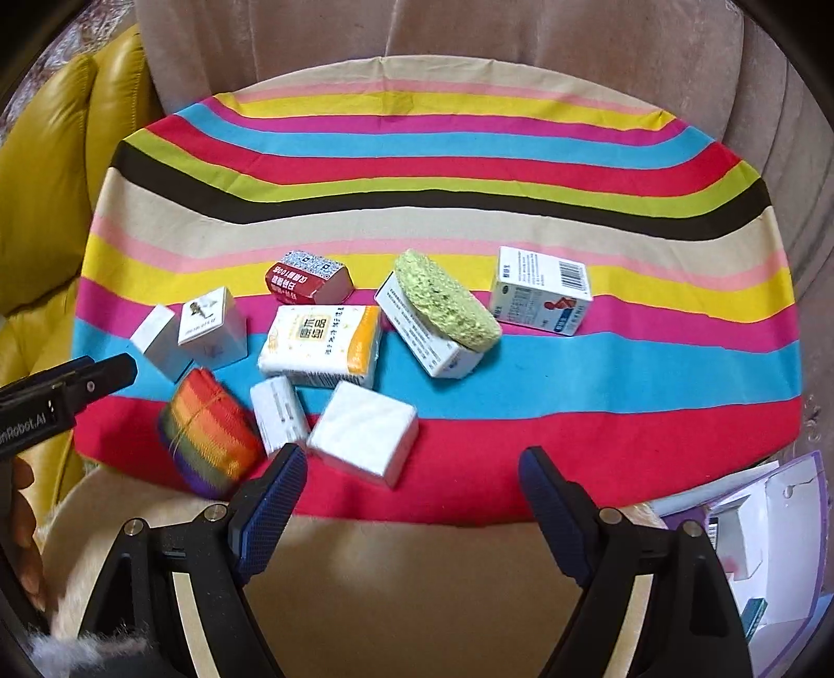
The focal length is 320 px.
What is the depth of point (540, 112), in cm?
38.0
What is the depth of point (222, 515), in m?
0.069
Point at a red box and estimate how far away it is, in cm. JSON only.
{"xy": [308, 276], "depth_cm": 21.8}
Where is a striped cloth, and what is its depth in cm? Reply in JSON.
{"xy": [573, 376], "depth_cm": 19.8}
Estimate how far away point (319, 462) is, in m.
0.177
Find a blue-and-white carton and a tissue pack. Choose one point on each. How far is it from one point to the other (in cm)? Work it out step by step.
Blue-and-white carton: at (542, 290), depth: about 19.1 cm
Tissue pack: at (322, 345), depth: about 18.7 cm
Offset in the image plane: about 14.2 cm
Depth offset = 19.1 - 18.7 = 0.4 cm
Total distance = sqrt(offset in the image plane^2 + depth offset^2) = sqrt(14.2^2 + 0.4^2) = 14.2 cm
